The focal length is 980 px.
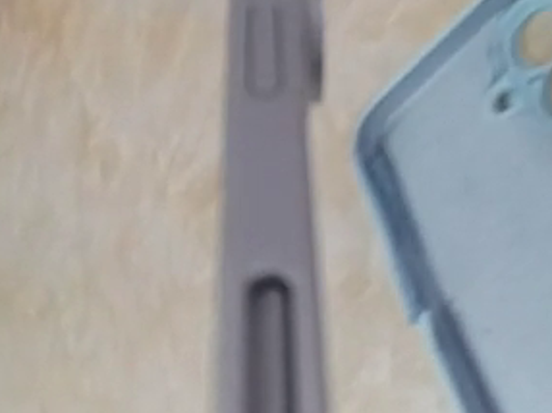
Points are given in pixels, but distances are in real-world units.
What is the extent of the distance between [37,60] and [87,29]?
0.04 m

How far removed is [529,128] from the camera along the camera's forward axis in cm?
23.7

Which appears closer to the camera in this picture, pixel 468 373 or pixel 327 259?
pixel 468 373

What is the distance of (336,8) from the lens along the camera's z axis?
297 mm

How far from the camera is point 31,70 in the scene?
432mm

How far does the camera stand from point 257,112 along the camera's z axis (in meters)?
0.09

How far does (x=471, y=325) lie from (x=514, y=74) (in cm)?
6.4

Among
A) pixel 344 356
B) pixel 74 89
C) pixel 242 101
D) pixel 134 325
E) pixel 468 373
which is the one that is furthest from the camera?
pixel 74 89

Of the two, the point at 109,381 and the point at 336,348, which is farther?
the point at 109,381

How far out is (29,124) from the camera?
1.377ft

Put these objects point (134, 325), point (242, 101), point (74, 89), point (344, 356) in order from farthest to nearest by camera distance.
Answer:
point (74, 89) → point (134, 325) → point (344, 356) → point (242, 101)

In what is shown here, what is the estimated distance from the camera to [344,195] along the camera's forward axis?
27.6 centimetres

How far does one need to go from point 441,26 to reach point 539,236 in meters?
0.07

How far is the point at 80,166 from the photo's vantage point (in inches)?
15.01

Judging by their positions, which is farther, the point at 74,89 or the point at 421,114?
the point at 74,89

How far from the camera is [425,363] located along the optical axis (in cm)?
24.3

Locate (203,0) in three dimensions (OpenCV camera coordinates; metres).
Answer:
(-0.026, -0.074, 0.348)

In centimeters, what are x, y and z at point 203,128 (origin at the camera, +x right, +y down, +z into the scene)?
(-2.4, -2.6, 33.0)

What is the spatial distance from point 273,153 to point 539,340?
0.15 meters

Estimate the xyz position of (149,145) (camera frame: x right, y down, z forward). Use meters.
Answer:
(-0.045, -0.022, 0.351)

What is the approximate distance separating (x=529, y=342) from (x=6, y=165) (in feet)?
0.90

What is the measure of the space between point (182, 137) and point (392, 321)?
0.387ft

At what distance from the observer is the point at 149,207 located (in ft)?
1.12
